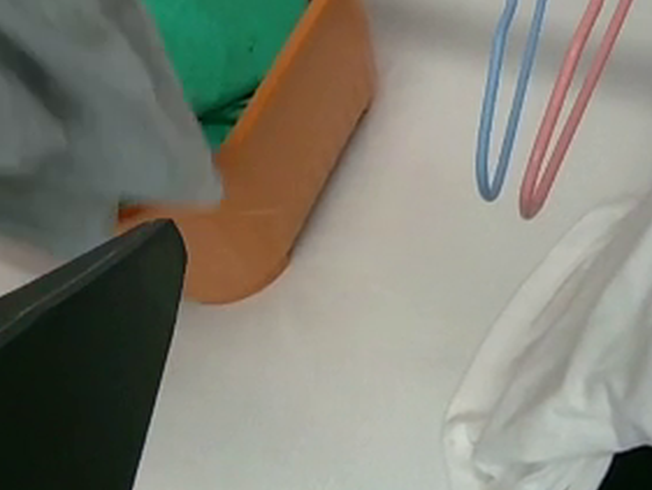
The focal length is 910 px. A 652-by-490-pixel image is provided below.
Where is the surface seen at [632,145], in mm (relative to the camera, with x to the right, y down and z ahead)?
(215, -69, 612)

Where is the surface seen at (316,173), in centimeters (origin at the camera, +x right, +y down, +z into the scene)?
(-0.5, -4.9, 61.3)

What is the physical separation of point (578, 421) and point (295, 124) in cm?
23.8

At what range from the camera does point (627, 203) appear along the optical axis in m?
0.588

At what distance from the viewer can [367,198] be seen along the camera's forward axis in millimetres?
644

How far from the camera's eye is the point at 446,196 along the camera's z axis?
63.0 centimetres

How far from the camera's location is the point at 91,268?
0.415 ft

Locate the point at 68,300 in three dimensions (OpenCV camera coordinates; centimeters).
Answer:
(-3.0, 0.6, 11.5)

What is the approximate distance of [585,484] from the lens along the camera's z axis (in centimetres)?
45.5

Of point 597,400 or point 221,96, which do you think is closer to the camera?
point 597,400

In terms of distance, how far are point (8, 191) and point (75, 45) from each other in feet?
0.191

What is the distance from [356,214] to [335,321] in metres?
0.080

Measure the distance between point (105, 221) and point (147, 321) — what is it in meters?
0.220

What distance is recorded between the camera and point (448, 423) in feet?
1.829

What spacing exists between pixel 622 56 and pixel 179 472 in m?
0.419

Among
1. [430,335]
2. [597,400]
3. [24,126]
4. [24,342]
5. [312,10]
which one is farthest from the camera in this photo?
[430,335]

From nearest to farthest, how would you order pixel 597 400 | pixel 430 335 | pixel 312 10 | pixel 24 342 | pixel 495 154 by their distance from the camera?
pixel 24 342, pixel 597 400, pixel 312 10, pixel 430 335, pixel 495 154

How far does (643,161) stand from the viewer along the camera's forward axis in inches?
23.78

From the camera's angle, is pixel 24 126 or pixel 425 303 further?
pixel 425 303

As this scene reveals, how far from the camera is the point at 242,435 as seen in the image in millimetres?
587

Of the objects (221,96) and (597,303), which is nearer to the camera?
(597,303)

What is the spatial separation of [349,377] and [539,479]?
0.150m

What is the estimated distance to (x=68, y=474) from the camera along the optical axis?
0.117 metres
